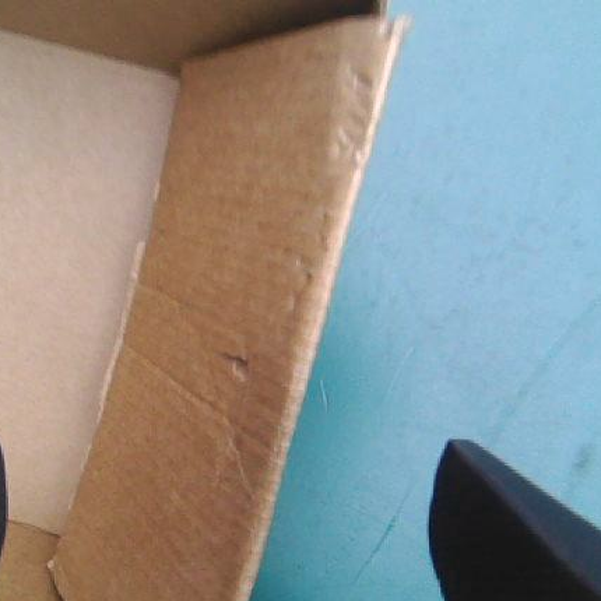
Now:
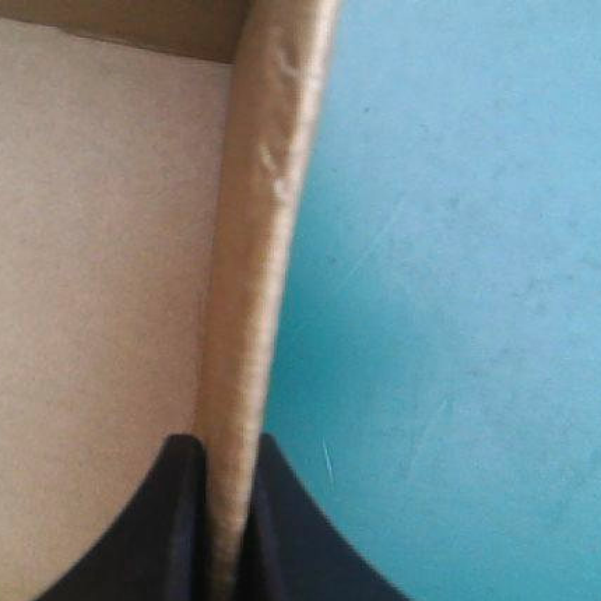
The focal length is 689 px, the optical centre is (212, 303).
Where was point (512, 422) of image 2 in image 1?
[460, 364]
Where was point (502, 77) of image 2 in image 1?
[450, 111]
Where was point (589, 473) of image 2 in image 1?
[517, 404]
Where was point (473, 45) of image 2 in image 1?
[429, 89]
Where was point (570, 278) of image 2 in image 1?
[501, 256]
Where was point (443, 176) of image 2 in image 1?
[409, 180]
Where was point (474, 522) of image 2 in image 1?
[433, 442]
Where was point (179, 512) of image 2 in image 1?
on the gripper
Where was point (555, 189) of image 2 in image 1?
[489, 191]
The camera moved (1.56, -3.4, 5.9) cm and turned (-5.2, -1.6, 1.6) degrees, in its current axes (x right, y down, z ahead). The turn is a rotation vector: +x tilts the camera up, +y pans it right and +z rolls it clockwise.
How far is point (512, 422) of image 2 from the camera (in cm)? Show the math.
In image 1: (460, 364)
Lens distortion: small
With the camera's turn undone = (460, 364) rotated by (5.2, 1.6, -1.6) degrees = (482, 294)
Disparity in y = 294 - 422 = -128 px
Pixels from centre = 294 - 303 = -9 px
Depth = (focal length * move down - pixels from centre * move ahead) / disparity = (689 * (-3.4) - (-9) * 5.9) / (-128) = (-2342.6 - (-53.1)) / (-128) = -2289.5 / (-128) = 17.9 cm
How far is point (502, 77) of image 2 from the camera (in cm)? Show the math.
In image 1: (450, 111)
Lens distortion: small
With the camera's turn undone = (450, 111) rotated by (5.2, 1.6, -1.6) degrees = (473, 32)
Disparity in y = 32 - 77 = -45 px
Pixels from centre = 32 - 303 = -271 px
Depth = (focal length * move down - pixels from centre * move ahead) / disparity = (689 * (-3.4) - (-271) * 5.9) / (-45) = (-2342.6 - (-1598.9)) / (-45) = -743.7 / (-45) = 16.5 cm
